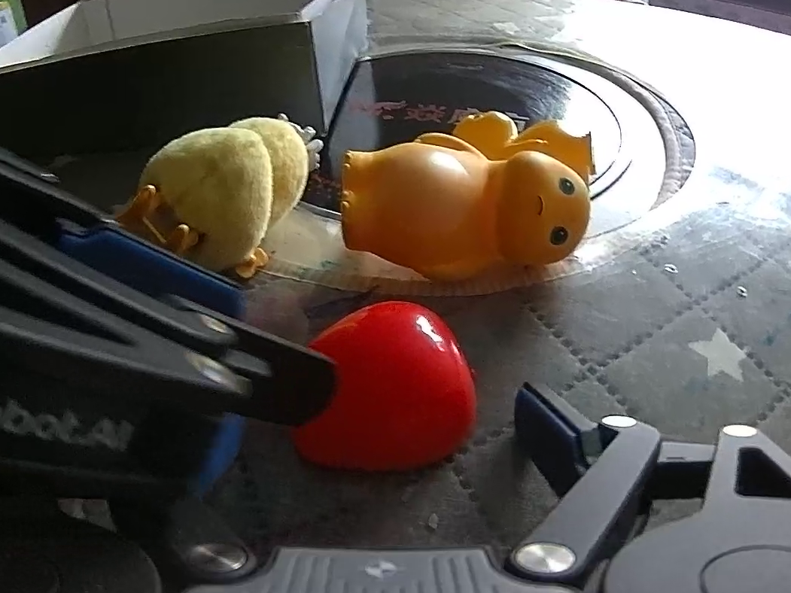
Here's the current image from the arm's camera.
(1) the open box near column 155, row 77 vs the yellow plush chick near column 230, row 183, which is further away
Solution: The open box lies farther out.
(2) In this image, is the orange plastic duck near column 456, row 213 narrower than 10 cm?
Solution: yes
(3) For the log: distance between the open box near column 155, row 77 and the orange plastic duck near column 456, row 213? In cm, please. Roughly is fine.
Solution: It's about 20 cm.
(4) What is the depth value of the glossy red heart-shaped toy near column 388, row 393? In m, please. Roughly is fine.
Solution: Estimated at 0.15 m.
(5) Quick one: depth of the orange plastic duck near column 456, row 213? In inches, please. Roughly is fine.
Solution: Depth: 8 in.
